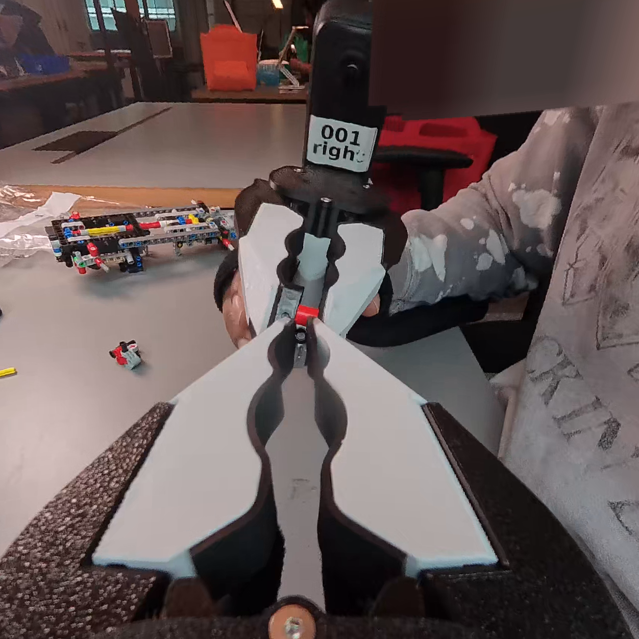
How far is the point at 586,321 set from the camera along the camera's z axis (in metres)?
0.250

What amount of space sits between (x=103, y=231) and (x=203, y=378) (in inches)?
17.58

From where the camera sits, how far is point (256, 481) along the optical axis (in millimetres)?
73

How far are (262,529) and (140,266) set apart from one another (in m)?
0.486

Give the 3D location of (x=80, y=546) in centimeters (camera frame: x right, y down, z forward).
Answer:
(-3.8, 3.6, 6.0)

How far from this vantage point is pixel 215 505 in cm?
6.8

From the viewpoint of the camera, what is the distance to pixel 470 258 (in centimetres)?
39.5

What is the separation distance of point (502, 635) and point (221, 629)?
37 millimetres

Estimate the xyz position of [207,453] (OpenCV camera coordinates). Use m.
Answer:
(-0.023, 0.027, 0.079)

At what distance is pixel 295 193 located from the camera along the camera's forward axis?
238mm

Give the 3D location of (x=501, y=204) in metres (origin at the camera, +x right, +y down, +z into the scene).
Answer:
(0.167, -0.103, 0.404)

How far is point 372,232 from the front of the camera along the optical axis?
22.6 centimetres

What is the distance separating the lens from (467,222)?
0.401 meters

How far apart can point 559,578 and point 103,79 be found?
4925 mm

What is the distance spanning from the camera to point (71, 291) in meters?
0.456

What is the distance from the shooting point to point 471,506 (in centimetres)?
7.0
